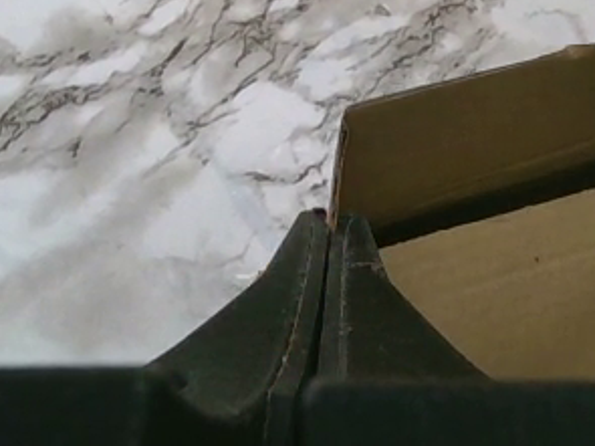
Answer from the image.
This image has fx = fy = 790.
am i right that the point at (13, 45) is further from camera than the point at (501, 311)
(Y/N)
Y
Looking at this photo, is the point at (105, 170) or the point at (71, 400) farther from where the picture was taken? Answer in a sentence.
Comparing the point at (105, 170) with the point at (71, 400), the object at greater depth is the point at (105, 170).
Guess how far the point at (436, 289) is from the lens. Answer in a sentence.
From where the picture was taken, the point at (436, 289) is about 0.177 m away.
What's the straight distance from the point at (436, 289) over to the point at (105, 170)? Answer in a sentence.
Going straight from the point at (436, 289) to the point at (105, 170) covers 0.142 m.
